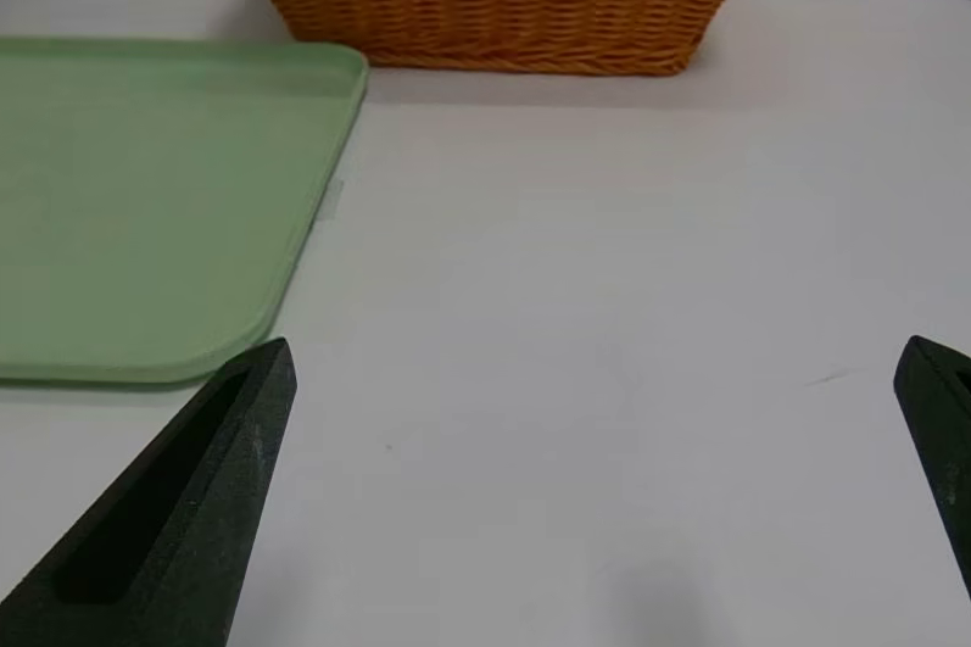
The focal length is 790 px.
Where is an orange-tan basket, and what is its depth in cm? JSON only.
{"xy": [520, 12], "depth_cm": 41.6}
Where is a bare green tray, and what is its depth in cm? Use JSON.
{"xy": [27, 201], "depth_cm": 33.9}
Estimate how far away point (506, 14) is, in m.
0.42
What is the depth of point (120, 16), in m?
0.50
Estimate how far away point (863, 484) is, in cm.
24.1
